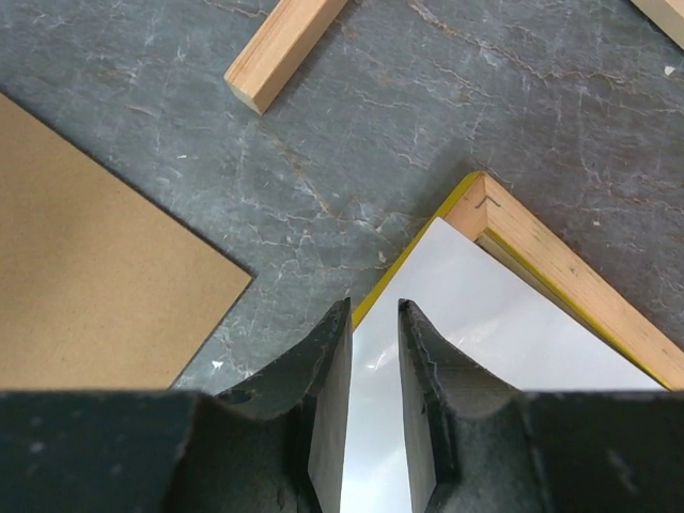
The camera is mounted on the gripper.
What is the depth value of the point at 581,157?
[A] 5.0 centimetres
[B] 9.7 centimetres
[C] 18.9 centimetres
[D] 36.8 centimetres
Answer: [C]
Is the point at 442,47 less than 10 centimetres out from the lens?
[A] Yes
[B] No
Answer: [B]
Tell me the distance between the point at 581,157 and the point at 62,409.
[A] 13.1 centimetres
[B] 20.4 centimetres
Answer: [B]
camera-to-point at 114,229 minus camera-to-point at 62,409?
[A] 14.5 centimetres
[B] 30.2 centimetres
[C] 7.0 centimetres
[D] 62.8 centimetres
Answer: [A]
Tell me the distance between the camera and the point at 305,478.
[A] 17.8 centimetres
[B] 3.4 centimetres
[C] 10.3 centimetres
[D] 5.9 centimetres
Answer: [D]
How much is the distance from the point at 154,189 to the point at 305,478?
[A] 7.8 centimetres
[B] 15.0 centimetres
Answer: [B]
